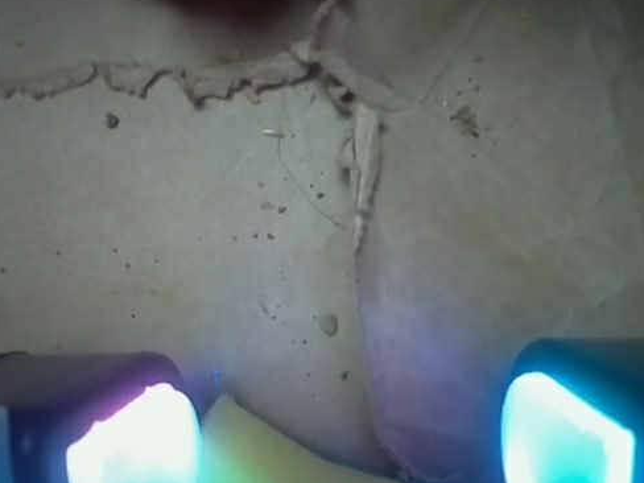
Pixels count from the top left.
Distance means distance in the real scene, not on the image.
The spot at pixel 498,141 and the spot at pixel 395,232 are 2.6 centimetres apart.
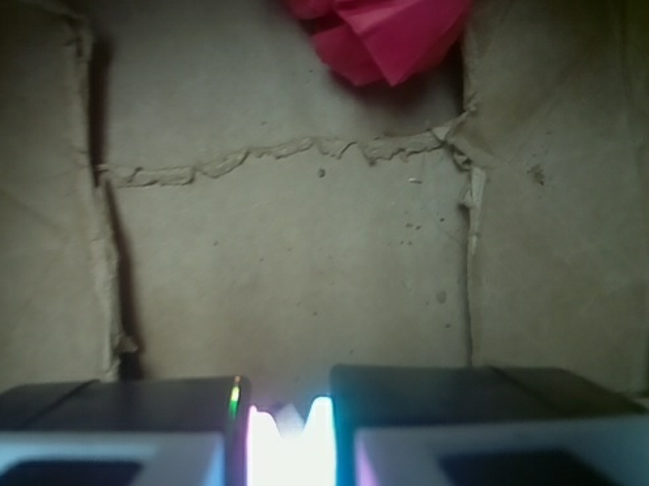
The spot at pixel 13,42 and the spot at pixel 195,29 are 5.2 centimetres apart.
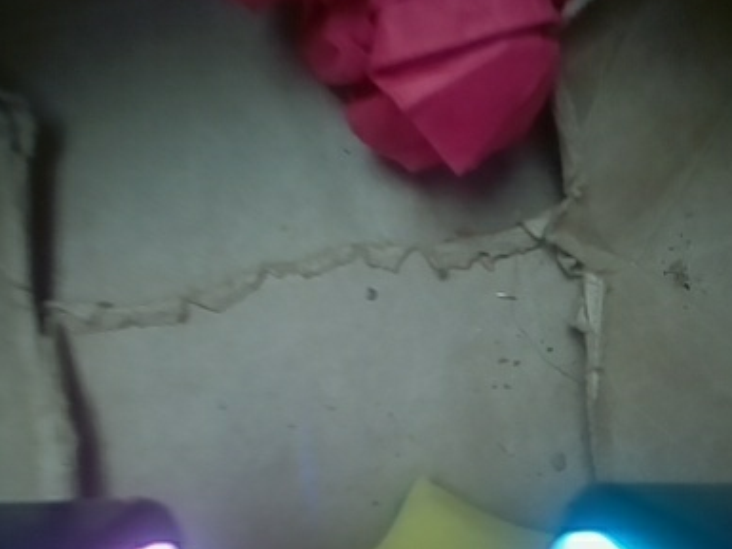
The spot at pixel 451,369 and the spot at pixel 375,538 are 3.8 centimetres apart.
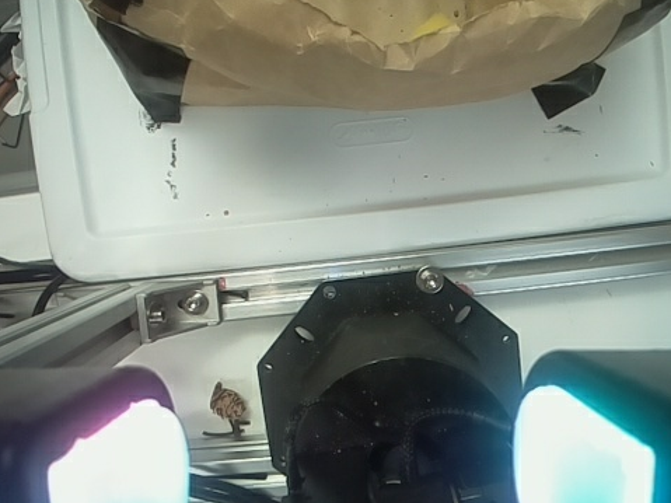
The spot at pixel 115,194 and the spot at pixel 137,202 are 1.5 centimetres apart.
